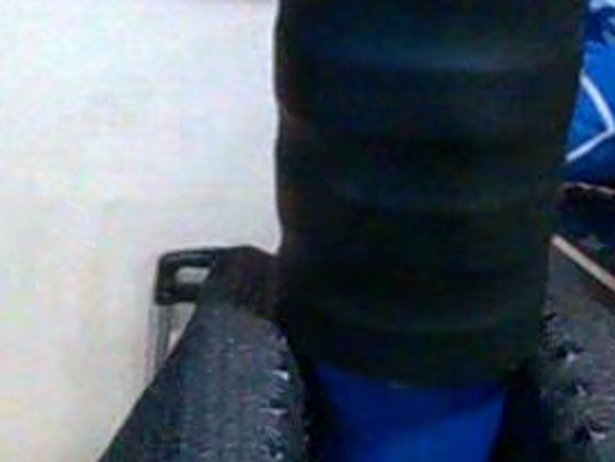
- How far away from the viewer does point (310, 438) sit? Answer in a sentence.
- Point (310, 438) is at a depth of 2.9 in.
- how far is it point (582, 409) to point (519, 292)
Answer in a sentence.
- As the crow flies, point (582, 409) to point (519, 292) is 0.4 in.
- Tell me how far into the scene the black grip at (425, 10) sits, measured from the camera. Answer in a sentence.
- The depth of the black grip at (425, 10) is 2.4 in.
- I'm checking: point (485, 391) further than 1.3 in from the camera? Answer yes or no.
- yes
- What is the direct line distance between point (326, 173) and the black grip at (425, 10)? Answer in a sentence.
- Measured point to point, point (326, 173) and the black grip at (425, 10) are 0.6 in apart.
